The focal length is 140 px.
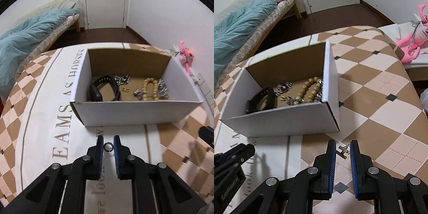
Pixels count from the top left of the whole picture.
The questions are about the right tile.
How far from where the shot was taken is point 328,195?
6.0 centimetres

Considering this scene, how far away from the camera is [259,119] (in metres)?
0.158

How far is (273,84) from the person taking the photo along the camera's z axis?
0.902ft

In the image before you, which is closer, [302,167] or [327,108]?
[327,108]

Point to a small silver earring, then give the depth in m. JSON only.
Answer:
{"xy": [343, 150], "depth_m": 0.166}

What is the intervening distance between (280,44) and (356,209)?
1.728 meters

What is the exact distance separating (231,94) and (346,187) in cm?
22.8

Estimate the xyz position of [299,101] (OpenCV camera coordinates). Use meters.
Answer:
(-0.037, -0.009, 0.225)

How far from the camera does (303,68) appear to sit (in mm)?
238

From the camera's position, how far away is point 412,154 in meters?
0.131

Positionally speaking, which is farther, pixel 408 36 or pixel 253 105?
pixel 408 36

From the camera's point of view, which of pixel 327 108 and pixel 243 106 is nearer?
pixel 327 108

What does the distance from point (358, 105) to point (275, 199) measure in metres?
0.169

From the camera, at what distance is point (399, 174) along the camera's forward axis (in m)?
0.125

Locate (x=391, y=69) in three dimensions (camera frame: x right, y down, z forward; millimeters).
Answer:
(124, -69, 214)

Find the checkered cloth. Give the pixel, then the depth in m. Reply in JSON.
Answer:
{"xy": [387, 96], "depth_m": 0.188}

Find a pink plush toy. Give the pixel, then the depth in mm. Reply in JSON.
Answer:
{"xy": [420, 32], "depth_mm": 503}

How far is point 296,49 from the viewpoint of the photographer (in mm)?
208

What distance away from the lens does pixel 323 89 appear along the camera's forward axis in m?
0.134

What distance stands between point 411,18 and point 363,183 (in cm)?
112.9
